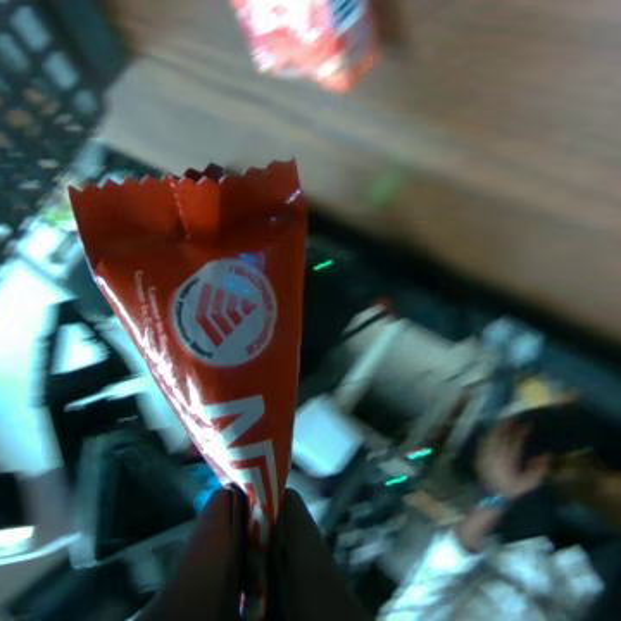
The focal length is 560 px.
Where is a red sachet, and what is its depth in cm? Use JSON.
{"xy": [195, 238], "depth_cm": 7.5}
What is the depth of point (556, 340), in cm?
33.2
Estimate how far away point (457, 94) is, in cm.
23.3
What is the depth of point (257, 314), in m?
0.075
